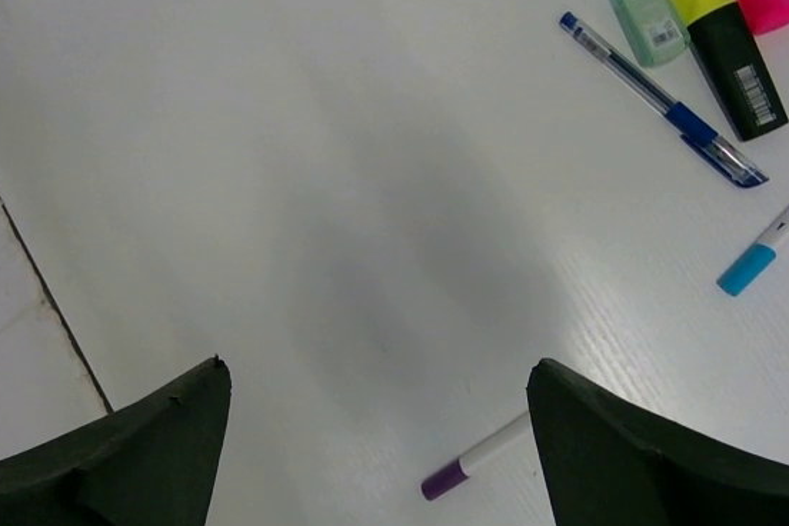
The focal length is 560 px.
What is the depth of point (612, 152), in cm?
33.1
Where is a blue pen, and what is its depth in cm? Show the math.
Position in the image: (711, 146)
Edge pixels: (560, 18), (756, 185)
Size in the image = √((756 - 560)² + (185 - 18)²) = 257 px
Actual size ≈ 14.8 cm
Depth = focal length × actual size / size in the image = 560 × 14.8 / 257 = 32.2 cm
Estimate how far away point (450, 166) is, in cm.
35.3
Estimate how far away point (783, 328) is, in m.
0.308
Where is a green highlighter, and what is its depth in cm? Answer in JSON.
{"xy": [656, 33], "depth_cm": 31.3}
